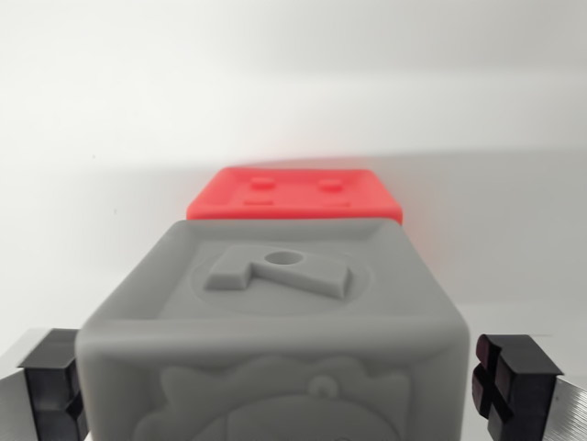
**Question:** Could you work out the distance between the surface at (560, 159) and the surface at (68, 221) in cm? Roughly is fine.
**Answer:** 17 cm

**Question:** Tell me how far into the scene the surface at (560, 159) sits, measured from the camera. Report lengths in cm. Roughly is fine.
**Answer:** 16 cm

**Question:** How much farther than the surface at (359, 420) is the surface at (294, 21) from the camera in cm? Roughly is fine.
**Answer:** 8 cm

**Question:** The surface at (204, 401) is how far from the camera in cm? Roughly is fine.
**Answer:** 7 cm

